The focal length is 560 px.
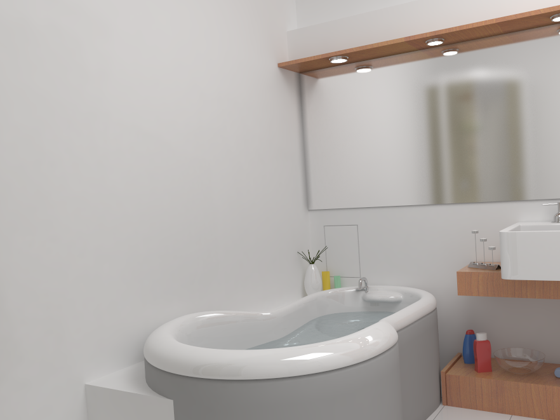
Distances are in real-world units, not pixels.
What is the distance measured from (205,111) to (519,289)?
1763 millimetres

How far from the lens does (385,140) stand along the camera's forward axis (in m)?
3.37

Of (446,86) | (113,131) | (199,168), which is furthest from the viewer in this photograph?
(446,86)

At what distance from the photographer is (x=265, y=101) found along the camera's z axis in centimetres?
330

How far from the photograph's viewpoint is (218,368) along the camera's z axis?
1807 mm

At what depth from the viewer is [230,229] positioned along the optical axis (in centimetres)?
297

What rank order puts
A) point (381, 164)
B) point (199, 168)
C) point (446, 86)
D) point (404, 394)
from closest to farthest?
point (404, 394) < point (199, 168) < point (446, 86) < point (381, 164)

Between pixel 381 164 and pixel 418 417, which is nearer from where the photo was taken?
pixel 418 417

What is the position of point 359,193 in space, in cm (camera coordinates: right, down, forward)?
(49, -10, 348)

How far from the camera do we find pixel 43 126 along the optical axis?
2045 millimetres

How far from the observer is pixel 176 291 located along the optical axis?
2.60m

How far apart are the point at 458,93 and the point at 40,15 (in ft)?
7.05

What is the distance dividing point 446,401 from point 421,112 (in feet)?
5.26

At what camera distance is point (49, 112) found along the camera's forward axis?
2070mm

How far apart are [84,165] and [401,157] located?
6.12ft

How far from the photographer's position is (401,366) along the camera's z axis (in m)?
2.54

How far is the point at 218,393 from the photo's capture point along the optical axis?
5.92ft

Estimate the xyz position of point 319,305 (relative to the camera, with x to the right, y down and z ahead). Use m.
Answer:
(0.23, 0.56, 3.25)

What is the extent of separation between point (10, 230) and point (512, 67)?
99.6 inches

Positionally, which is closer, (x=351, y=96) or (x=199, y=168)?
(x=199, y=168)

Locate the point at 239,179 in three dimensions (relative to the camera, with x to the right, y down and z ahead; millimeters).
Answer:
(-218, -165, 3052)

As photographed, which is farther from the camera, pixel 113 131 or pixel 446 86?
pixel 446 86

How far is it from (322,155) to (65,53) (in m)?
1.84
